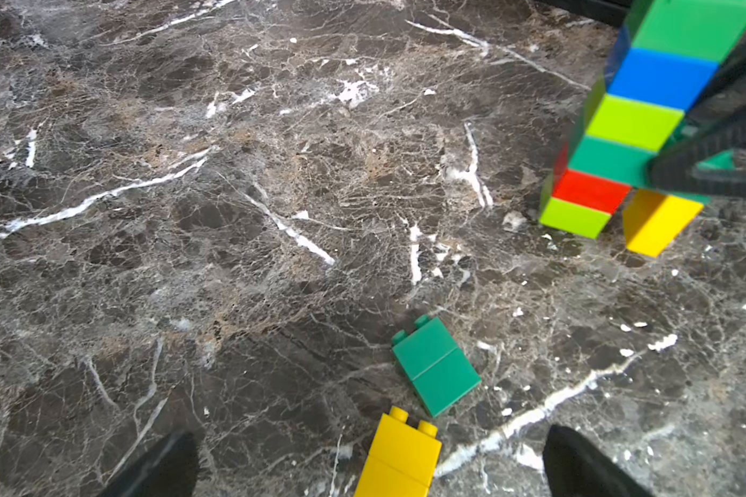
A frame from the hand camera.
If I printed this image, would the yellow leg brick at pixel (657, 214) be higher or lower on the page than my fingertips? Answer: In the image, the yellow leg brick at pixel (657, 214) appears higher than the fingertips.
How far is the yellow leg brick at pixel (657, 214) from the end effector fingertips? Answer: The yellow leg brick at pixel (657, 214) is 19 cm away.
